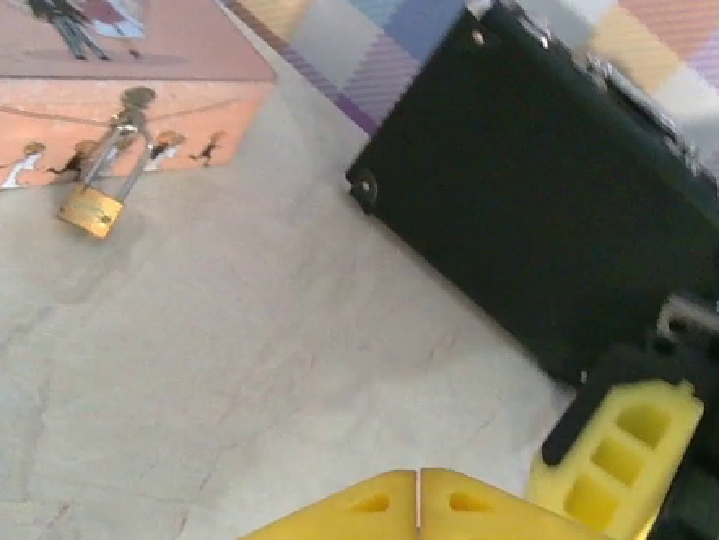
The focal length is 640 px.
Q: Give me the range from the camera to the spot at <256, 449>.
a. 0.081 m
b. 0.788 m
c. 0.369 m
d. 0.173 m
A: c.
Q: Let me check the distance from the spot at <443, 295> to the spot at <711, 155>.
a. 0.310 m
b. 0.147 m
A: a.
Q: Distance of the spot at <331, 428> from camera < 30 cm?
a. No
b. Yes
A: a.
